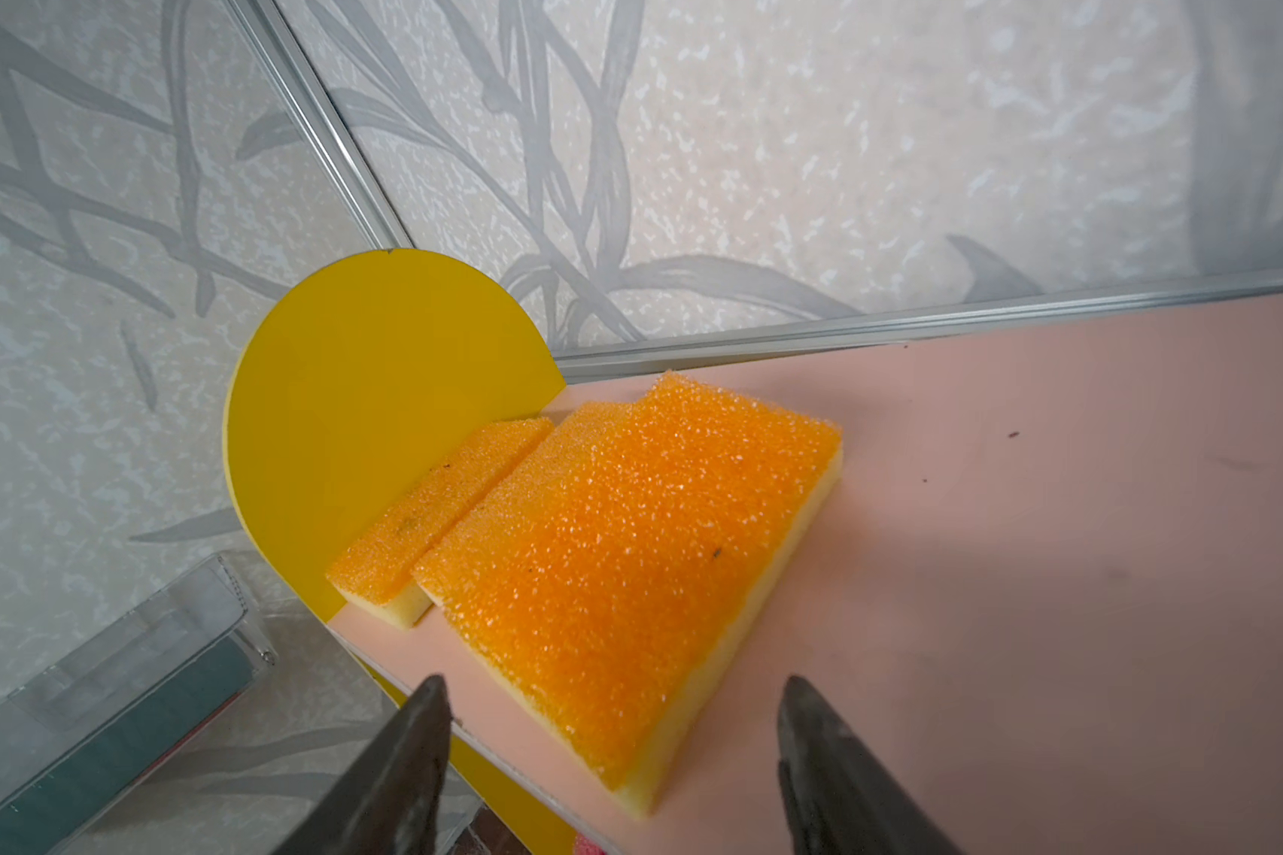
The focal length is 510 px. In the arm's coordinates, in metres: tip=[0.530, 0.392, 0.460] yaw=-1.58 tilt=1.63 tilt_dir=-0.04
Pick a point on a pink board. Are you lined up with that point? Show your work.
Pink board: at (1059, 602)
Spot straight below the gripper: (681, 827)
Error right in the picture: about 0.092 m
Error up in the picture: about 0.018 m
Picture right, in the arm's axes = (cos(yaw), sin(yaw)) = (cos(-1.58), sin(-1.58)) = (-0.009, -1.000)
Picture up, in the arm's axes = (-sin(yaw), cos(yaw)) = (1.000, -0.009)
Move = error right * picture right + error up * picture up = 0.092 * (-0.009, -1.000) + 0.018 * (1.000, -0.009) = (0.017, -0.092) m
Goal = tip + move = (0.530, 0.392) + (0.017, -0.092) = (0.547, 0.300) m
Distance to move = sqrt(0.017^2 + (-0.092)^2) = 0.094 m
Lined up (within 0.02 m)? 0.094 >= 0.02, so no
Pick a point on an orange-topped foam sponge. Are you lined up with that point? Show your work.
Orange-topped foam sponge: at (367, 571)
Spot straight below the gripper: (681, 827)
Error right in the picture: about -0.127 m
Error up in the picture: about 0.120 m
Picture right, in the arm's axes = (cos(yaw), sin(yaw)) = (cos(-1.58), sin(-1.58)) = (-0.009, -1.000)
Picture up, in the arm's axes = (-sin(yaw), cos(yaw)) = (1.000, -0.009)
Move = error right * picture right + error up * picture up = -0.127 * (-0.009, -1.000) + 0.120 * (1.000, -0.009) = (0.121, 0.126) m
Goal = tip + move = (0.530, 0.392) + (0.121, 0.126) = (0.651, 0.518) m
Distance to move = sqrt(0.121^2 + 0.126^2) = 0.175 m
Lined up (within 0.02 m)? 0.175 >= 0.02, so no
